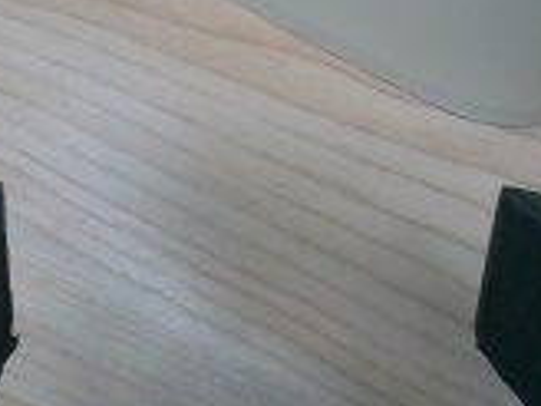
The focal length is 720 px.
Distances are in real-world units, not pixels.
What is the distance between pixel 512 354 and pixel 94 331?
0.248 feet

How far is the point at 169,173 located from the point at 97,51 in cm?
4.4

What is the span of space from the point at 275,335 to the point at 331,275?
0.054 feet

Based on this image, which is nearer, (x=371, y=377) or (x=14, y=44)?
(x=371, y=377)

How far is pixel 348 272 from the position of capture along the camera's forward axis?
0.465 feet

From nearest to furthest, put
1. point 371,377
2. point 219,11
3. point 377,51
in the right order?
point 371,377, point 377,51, point 219,11

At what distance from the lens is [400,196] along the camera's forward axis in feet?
0.495

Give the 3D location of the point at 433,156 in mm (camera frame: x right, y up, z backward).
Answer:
(33, 10, -156)

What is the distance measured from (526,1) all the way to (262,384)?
0.267 feet

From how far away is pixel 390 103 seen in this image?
0.539 ft

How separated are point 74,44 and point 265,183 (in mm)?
66

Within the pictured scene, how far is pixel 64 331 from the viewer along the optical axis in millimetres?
136

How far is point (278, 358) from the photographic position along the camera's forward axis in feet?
0.434

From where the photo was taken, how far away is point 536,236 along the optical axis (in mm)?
93

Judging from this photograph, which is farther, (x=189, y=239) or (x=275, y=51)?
(x=275, y=51)

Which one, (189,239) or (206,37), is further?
(206,37)

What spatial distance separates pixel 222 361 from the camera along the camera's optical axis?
0.132m

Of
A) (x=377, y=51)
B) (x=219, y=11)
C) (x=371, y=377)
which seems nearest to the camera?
(x=371, y=377)

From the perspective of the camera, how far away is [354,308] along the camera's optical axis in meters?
0.138

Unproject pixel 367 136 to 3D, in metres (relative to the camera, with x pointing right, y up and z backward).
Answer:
(0.020, 0.014, -0.160)

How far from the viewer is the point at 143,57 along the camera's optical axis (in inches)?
6.90

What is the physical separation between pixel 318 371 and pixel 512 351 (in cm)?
4.2

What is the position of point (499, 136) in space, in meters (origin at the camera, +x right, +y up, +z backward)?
(0.047, 0.014, -0.158)
